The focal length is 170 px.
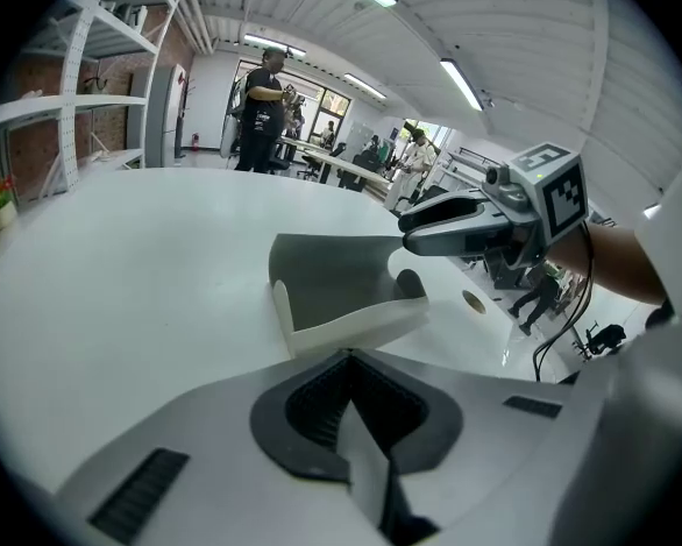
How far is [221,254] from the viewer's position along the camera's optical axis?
0.17 meters

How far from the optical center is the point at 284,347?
0.12m

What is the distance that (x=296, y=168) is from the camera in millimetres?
4019

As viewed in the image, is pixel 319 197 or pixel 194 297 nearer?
pixel 194 297

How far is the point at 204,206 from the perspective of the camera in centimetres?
22.1

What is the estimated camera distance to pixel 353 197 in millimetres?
528

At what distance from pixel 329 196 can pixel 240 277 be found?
0.37m

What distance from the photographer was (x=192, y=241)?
6.44 inches

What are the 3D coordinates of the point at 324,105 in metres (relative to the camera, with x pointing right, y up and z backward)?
(-0.520, 4.784, -3.793)

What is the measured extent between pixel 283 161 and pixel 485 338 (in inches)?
110.54

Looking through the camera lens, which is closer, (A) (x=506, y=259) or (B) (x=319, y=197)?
(A) (x=506, y=259)

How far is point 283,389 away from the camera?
0.07 meters

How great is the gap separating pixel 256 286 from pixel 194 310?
0.06 meters

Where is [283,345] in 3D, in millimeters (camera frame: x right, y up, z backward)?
(-43, -54, -123)

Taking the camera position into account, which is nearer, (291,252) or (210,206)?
(291,252)

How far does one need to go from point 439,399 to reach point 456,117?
16.625 ft

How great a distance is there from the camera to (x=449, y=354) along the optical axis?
0.542 ft
